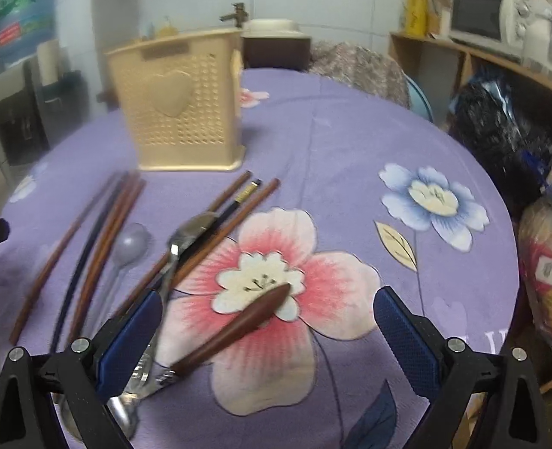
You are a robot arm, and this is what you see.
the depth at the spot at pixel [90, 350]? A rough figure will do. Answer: Its depth is about 59 millimetres.
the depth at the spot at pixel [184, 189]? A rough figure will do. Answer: Its depth is about 265 millimetres.
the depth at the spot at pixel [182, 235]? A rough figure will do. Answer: Its depth is about 200 millimetres.
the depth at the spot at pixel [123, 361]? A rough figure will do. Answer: Its depth is about 69 millimetres.
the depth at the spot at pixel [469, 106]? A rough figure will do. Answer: Its depth is about 523 millimetres.
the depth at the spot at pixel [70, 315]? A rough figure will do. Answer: Its depth is about 150 millimetres.
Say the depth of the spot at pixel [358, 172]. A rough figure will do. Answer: That's 292 millimetres.
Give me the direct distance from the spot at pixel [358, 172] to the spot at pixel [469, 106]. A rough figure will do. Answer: Around 556 millimetres, point to point.
